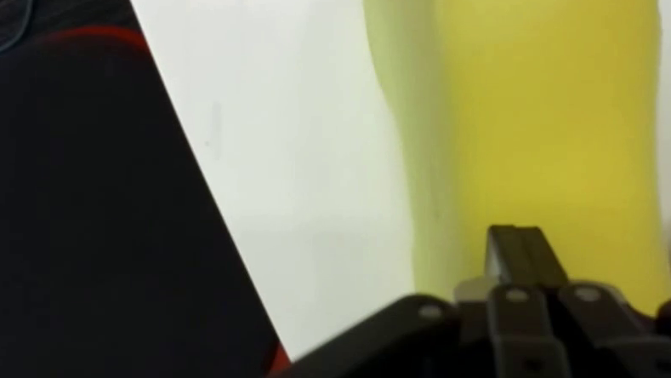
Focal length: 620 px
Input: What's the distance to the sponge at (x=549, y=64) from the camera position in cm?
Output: 16.4 cm
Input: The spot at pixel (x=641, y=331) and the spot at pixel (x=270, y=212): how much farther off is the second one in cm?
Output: 19.1 cm
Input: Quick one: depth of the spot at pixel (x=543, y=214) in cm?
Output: 16.8 cm
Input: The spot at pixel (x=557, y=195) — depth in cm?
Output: 16.7 cm
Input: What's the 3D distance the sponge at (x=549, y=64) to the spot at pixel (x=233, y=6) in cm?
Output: 16.5 cm
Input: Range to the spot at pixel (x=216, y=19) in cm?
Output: 28.5 cm
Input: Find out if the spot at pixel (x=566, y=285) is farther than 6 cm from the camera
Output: yes
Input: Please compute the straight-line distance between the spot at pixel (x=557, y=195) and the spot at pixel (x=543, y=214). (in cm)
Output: 0.7 cm
